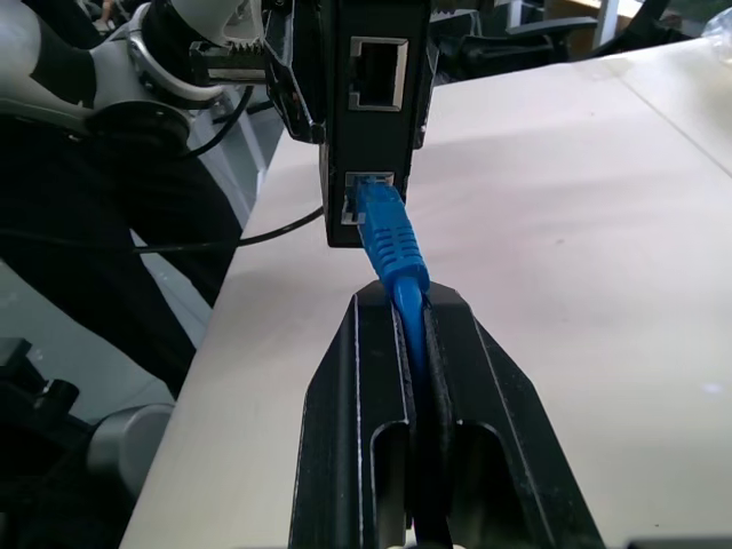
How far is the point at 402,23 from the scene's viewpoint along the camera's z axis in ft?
0.331

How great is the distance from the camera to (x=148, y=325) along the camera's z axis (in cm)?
83.3

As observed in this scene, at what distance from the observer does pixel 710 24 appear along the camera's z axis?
48.1 cm

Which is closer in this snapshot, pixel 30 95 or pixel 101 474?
pixel 30 95

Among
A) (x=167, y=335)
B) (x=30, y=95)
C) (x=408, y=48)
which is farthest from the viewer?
(x=167, y=335)

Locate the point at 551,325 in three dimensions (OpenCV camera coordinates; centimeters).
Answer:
(10.6, 2.8, 24.7)

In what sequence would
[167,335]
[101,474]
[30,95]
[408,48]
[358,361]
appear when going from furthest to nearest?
[167,335]
[101,474]
[30,95]
[408,48]
[358,361]

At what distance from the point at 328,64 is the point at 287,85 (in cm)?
1.9

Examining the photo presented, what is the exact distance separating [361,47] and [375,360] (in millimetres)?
75

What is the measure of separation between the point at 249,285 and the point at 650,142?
0.356 m

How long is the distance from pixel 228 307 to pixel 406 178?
23.2 centimetres

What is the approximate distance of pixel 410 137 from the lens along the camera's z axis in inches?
4.61

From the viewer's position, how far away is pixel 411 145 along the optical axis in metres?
0.118

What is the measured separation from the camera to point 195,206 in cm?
83.2

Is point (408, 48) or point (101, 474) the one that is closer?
point (408, 48)

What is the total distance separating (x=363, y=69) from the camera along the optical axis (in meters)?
0.106

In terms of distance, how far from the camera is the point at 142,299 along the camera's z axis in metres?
0.822

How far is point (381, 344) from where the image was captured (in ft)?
0.221

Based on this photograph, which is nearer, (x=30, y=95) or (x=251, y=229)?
(x=30, y=95)

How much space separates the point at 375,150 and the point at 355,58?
0.90 inches

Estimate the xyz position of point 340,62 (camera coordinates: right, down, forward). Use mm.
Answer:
(-4, -50, 105)

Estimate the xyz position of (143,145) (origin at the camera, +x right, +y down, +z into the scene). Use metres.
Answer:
(-0.145, -0.087, 0.301)

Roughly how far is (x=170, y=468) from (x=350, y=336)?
0.215 m
